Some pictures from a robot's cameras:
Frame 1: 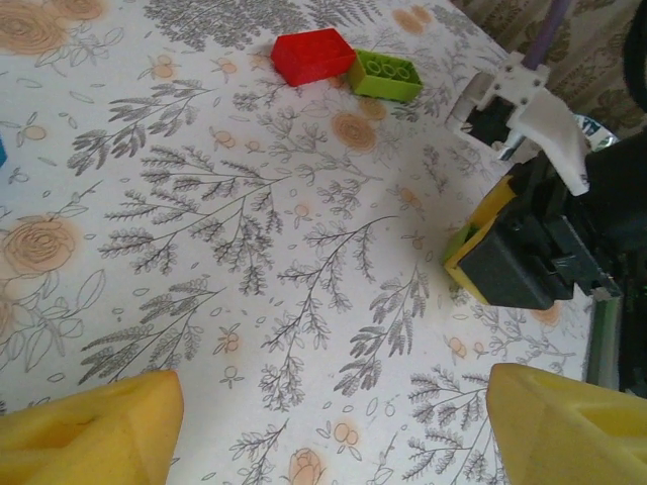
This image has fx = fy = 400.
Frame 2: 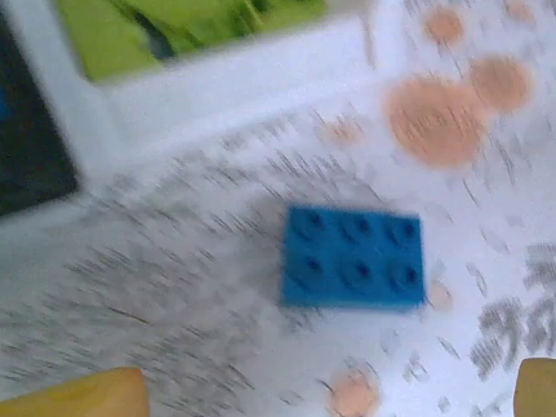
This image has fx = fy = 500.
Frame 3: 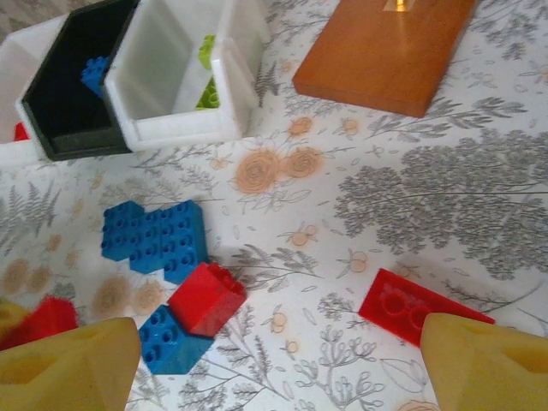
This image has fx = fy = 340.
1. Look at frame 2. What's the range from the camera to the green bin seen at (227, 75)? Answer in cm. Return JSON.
{"estimate_cm": 16.6}
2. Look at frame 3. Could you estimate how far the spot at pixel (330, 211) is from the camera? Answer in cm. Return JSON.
{"estimate_cm": 25.6}
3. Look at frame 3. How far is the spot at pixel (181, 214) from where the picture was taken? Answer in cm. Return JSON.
{"estimate_cm": 28.1}
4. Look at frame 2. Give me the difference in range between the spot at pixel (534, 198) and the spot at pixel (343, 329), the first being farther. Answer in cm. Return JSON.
{"estimate_cm": 2.7}
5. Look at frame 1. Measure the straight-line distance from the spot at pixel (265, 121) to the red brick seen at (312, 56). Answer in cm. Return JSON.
{"estimate_cm": 6.8}
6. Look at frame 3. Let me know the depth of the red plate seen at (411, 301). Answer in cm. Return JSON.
{"estimate_cm": 18.8}
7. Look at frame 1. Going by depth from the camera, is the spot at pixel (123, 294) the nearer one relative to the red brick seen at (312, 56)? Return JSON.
{"estimate": true}
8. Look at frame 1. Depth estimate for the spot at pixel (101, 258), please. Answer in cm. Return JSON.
{"estimate_cm": 18.8}
